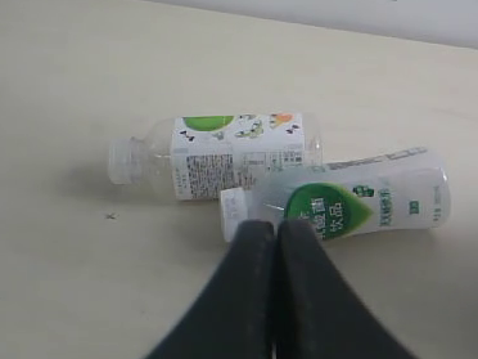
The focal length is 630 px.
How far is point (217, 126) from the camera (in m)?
0.533
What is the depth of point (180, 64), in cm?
75.3
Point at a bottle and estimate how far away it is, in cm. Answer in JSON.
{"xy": [203, 155], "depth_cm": 52.2}
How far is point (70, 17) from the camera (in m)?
0.862
